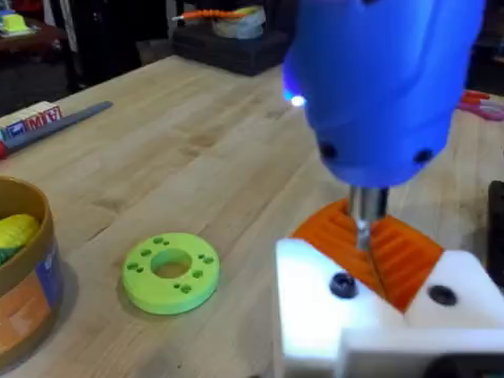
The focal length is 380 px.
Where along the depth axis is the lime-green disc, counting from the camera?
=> 37.5 cm
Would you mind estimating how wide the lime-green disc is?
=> 8.6 cm
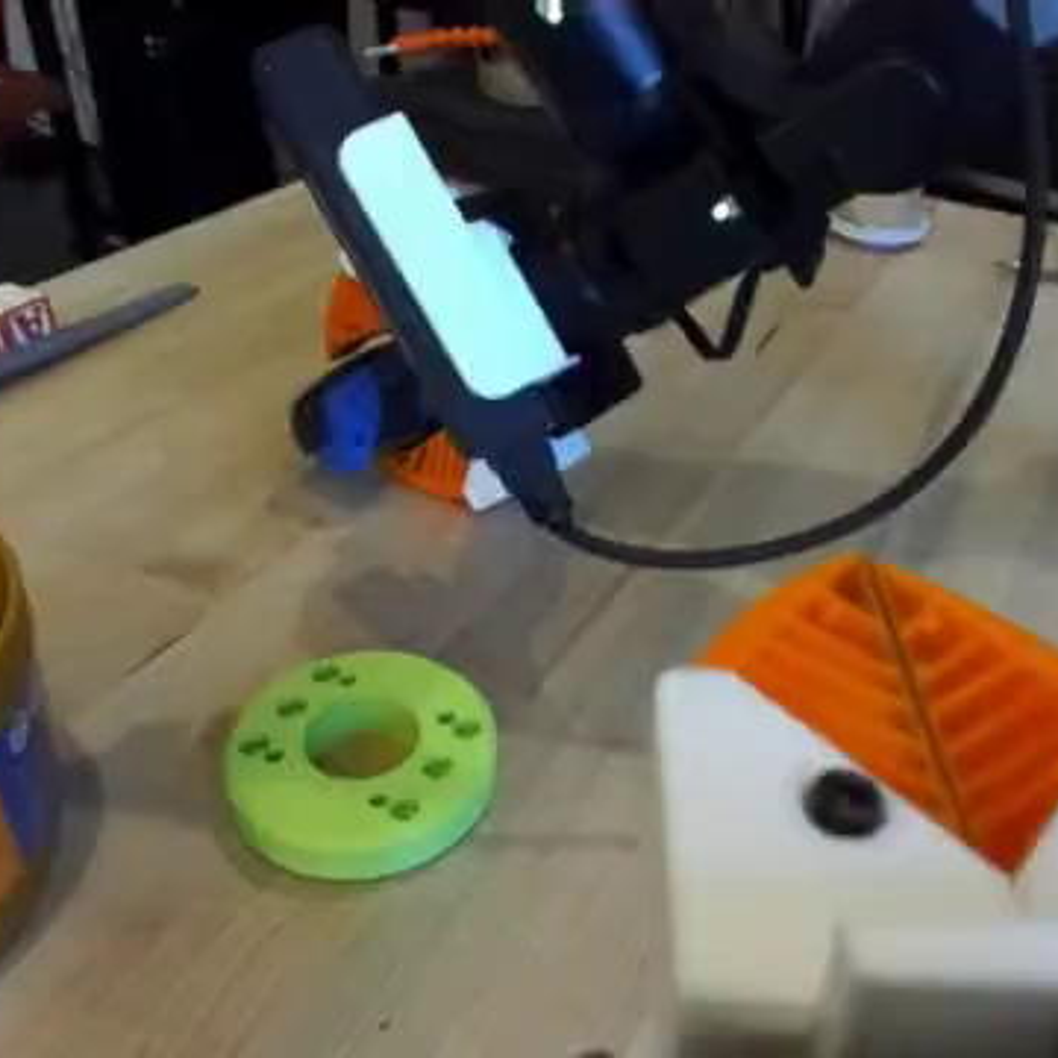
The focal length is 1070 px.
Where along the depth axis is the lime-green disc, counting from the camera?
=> 37.4 cm
